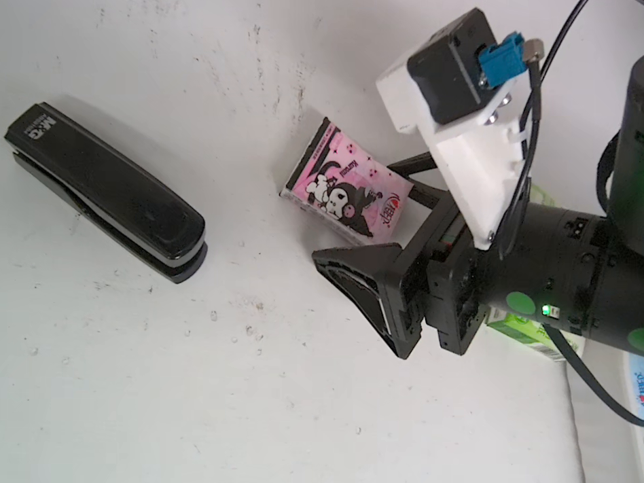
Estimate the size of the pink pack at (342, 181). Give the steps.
Real size: about 7.5 cm
Opposite edges: (303, 156), (398, 218)
Apparent size = sqrt((398 - 303)^2 + (218 - 156)^2) = 113 px
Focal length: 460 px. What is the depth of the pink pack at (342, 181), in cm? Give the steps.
Distance from the camera = focal length * real size / apparent size = 460 * 7.5 / 113 = 30.5 cm
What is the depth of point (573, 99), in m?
0.440
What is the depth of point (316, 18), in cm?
33.8
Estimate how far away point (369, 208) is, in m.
0.307
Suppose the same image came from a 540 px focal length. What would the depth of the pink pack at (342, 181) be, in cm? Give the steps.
Distance from the camera = focal length * real size / apparent size = 540 * 7.5 / 113 = 35.8 cm
